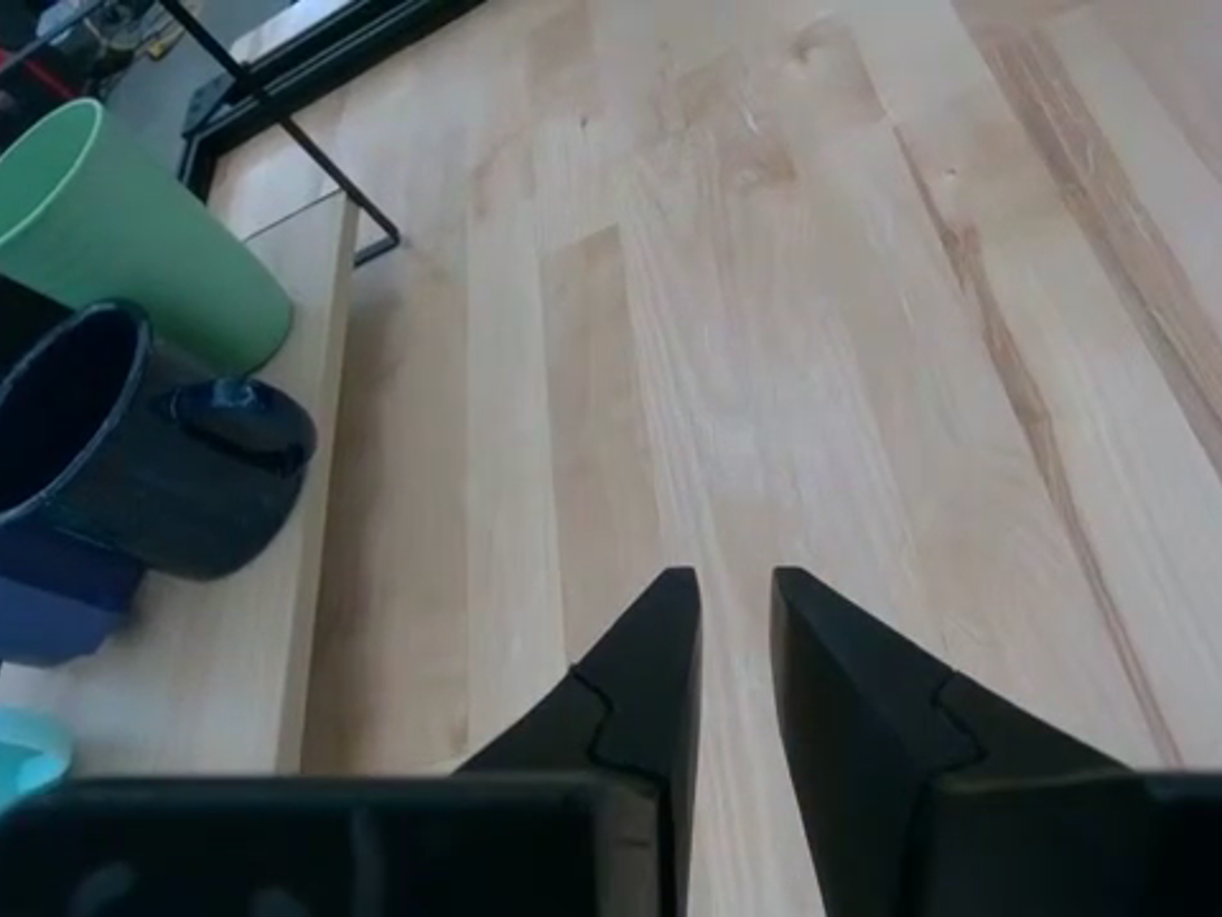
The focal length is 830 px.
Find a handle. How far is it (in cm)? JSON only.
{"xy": [243, 403], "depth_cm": 31.0}
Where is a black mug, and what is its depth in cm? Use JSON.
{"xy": [136, 454], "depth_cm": 30.4}
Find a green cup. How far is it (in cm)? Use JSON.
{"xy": [85, 225], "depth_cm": 33.3}
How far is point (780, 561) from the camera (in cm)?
30.4
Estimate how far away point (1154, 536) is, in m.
0.25
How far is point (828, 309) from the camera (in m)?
0.35
